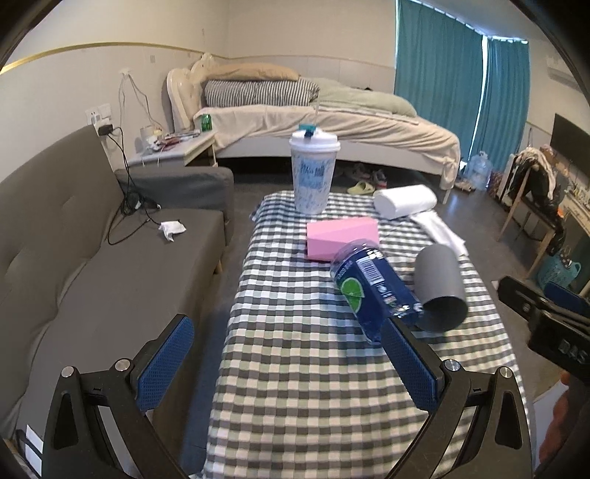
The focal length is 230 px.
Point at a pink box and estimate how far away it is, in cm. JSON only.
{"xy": [326, 237], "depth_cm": 29.4}
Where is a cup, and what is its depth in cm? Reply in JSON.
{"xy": [314, 148], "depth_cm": 32.5}
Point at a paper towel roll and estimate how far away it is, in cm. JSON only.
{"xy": [392, 203], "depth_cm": 39.3}
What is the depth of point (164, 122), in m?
1.216
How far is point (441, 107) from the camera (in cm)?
218.1
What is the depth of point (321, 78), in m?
1.802
